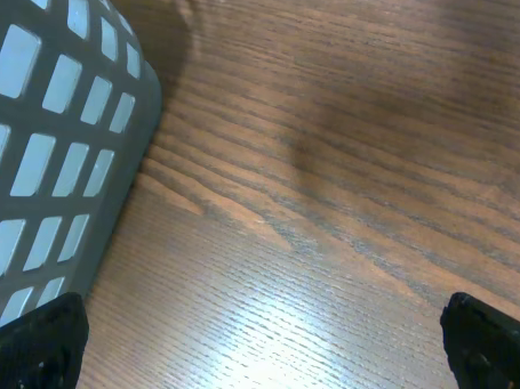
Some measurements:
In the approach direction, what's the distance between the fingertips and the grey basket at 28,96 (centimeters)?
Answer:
Estimated 5.3 cm.
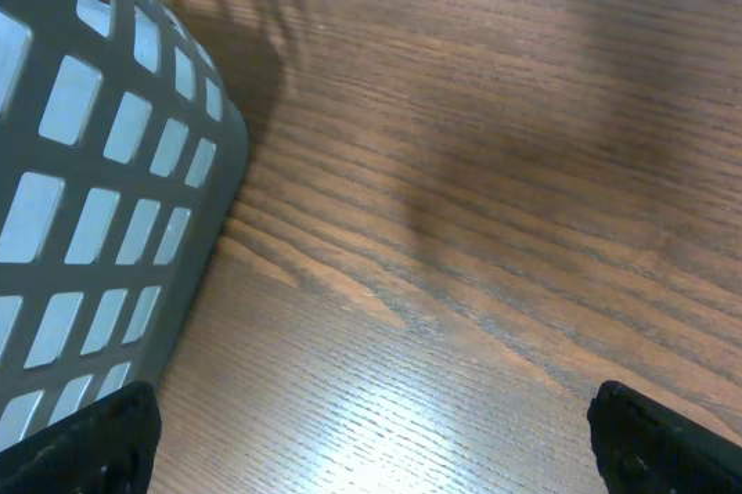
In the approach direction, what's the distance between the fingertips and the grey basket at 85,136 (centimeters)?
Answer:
Estimated 5.9 cm.
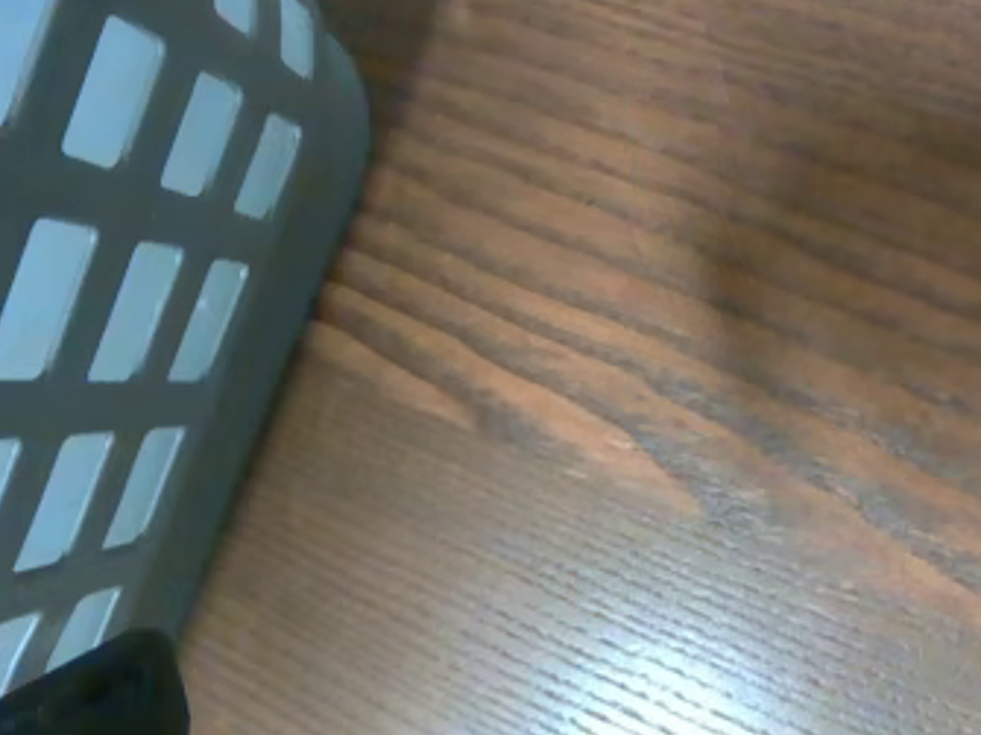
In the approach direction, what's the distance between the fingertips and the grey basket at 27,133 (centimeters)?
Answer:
Estimated 6.0 cm.
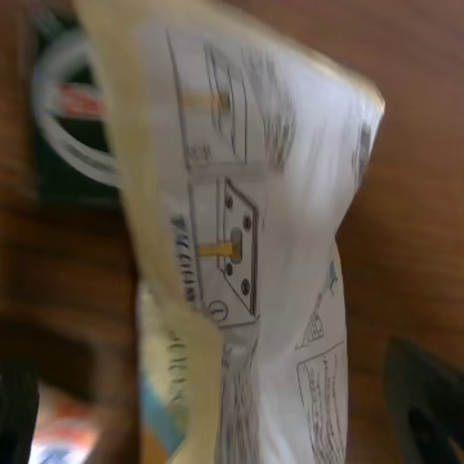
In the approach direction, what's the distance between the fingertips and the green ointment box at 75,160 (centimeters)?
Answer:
Estimated 5.9 cm.
